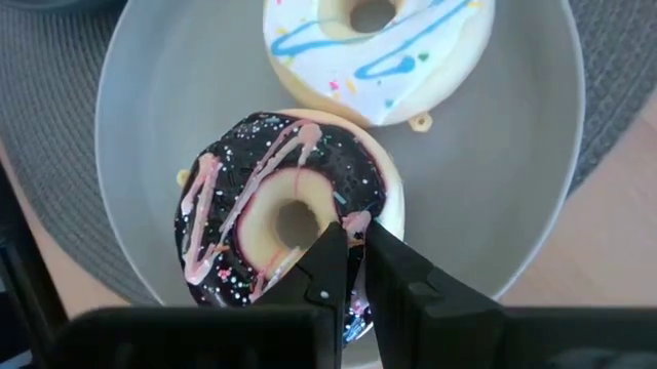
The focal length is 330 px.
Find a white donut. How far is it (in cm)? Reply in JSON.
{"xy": [375, 46], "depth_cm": 11.1}
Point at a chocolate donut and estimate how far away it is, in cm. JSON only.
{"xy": [231, 221], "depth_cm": 11.1}
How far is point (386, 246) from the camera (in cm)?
8.5
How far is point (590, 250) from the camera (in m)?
0.121
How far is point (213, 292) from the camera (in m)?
0.110
